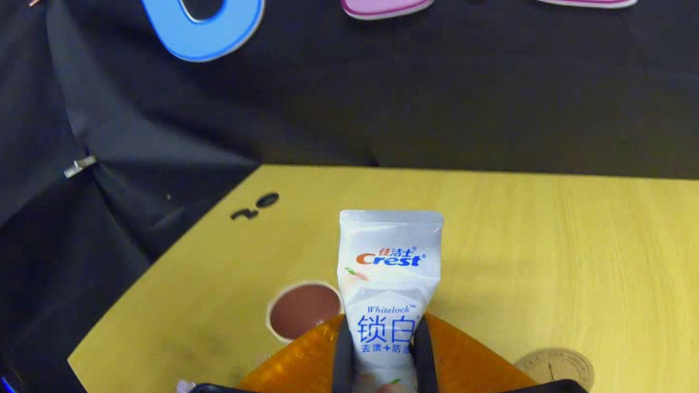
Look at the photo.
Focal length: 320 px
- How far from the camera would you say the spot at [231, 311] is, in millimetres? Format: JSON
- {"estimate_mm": 436}
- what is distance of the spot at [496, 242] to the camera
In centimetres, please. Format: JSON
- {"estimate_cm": 39.7}
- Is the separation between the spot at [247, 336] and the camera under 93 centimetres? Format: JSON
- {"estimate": true}
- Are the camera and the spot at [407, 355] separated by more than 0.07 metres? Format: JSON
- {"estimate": true}
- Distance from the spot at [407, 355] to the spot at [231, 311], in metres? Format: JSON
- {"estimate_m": 0.410}
